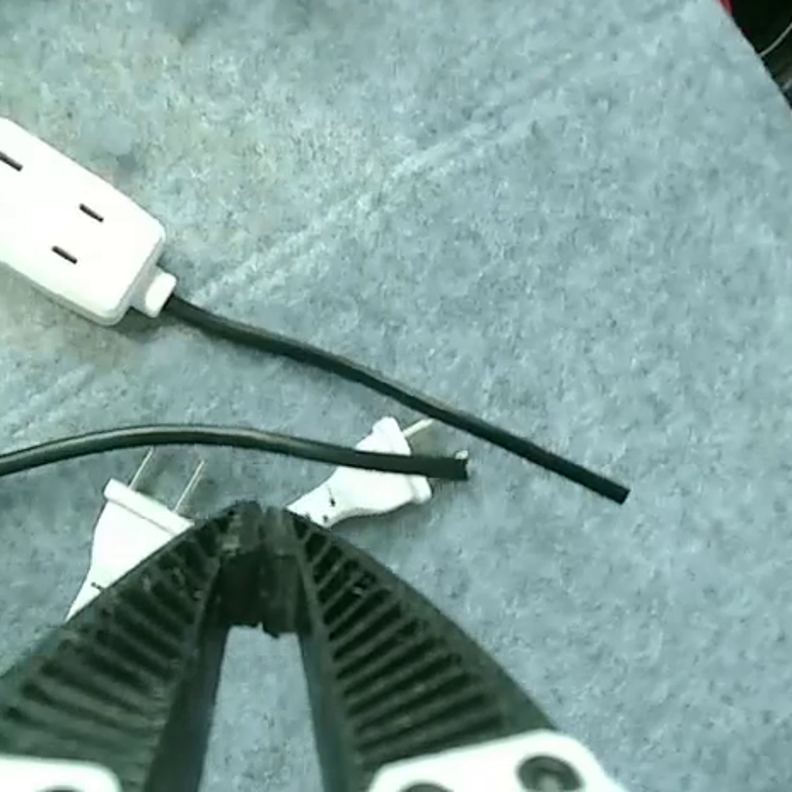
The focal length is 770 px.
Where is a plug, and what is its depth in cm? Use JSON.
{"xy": [24, 203], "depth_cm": 19.4}
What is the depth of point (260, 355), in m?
0.218
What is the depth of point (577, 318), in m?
0.232
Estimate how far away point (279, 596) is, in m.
0.118
